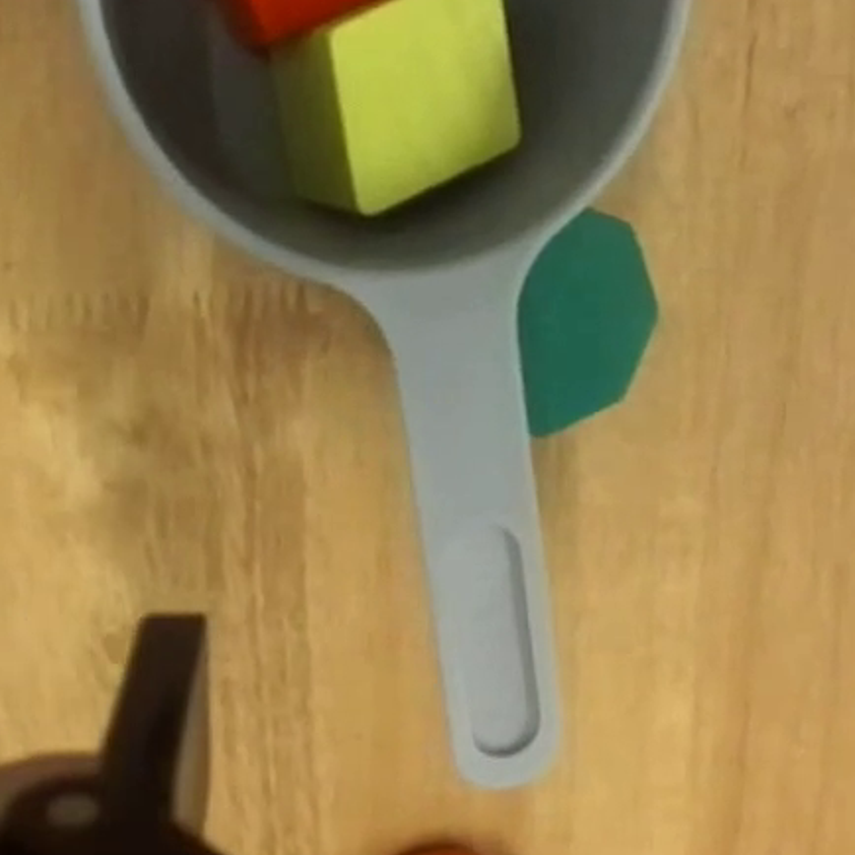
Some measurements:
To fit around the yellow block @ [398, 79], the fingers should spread 28 mm.
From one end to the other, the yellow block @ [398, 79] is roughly 40 mm.
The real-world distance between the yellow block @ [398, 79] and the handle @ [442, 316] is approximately 38 mm.
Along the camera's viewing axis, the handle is 207 mm out.
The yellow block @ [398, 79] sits 216 mm from the camera.
